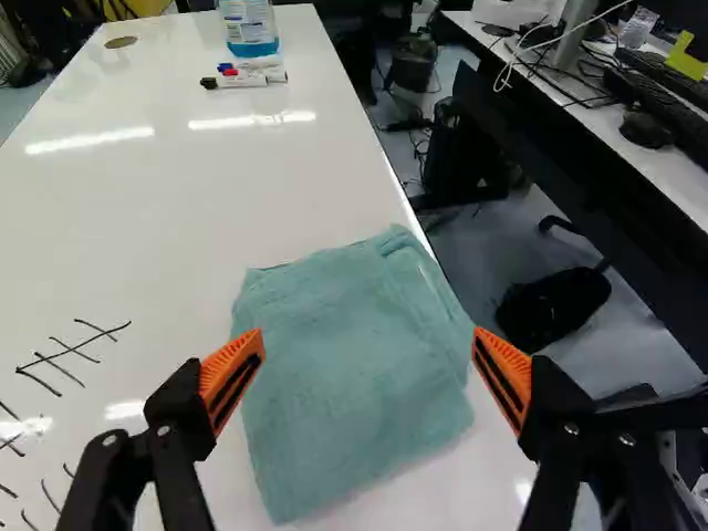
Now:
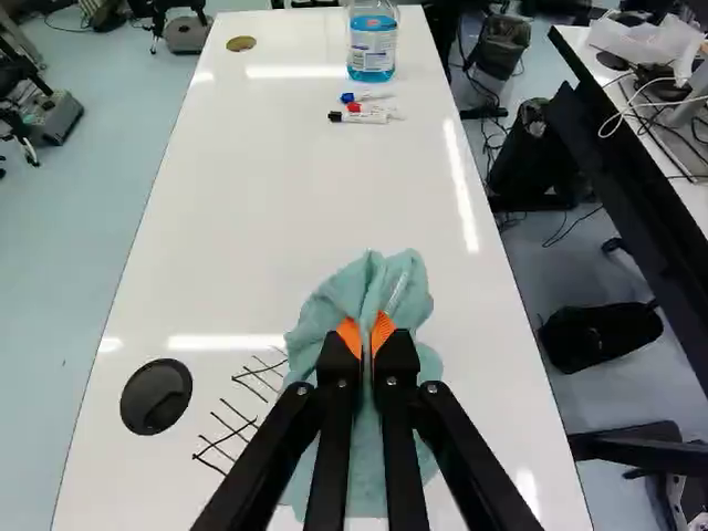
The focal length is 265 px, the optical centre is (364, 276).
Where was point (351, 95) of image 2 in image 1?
[228, 65]
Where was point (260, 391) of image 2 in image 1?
[52, 382]
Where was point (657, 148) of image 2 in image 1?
[547, 85]
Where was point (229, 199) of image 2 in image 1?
[65, 168]
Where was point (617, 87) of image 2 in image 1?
[502, 44]
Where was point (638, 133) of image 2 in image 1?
[528, 76]
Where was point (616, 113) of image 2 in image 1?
[505, 65]
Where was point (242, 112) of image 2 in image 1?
[105, 91]
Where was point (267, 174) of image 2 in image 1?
[119, 139]
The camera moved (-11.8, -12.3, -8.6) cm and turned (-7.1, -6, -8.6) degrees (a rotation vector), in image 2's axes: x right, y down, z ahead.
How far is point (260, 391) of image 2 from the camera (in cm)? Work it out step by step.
Same point in image 1: (52, 382)
Lens distortion: too large to triangulate
Depth ~ 33.4 cm
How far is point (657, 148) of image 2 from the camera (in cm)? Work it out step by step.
Same point in image 1: (547, 85)
Lens distortion: too large to triangulate
Depth ~ 52.7 cm
